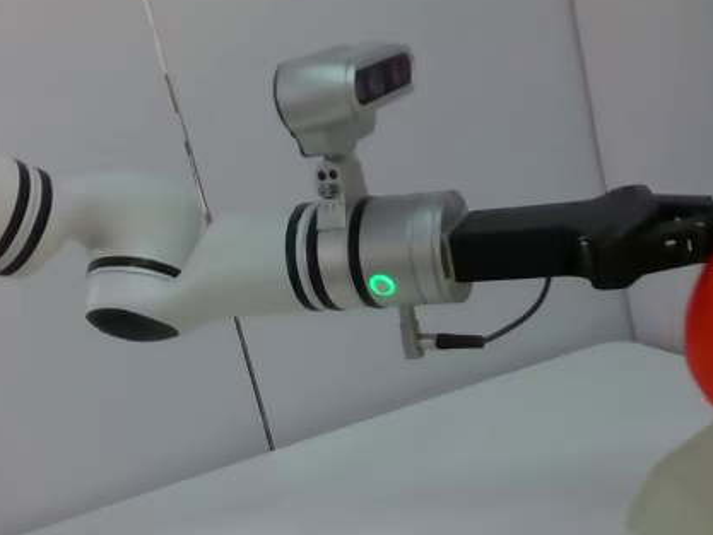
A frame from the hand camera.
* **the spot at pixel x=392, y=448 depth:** 820 mm.
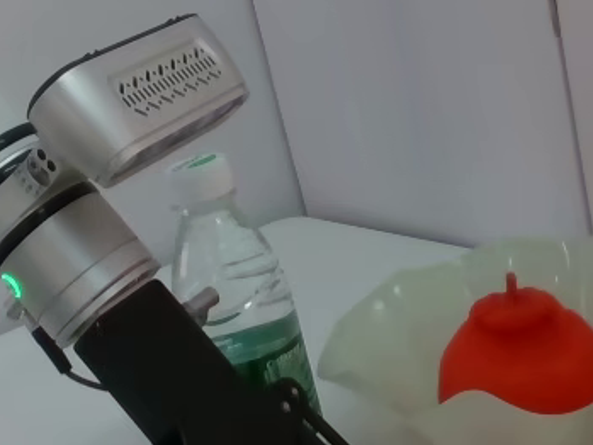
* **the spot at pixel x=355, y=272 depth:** 829 mm.
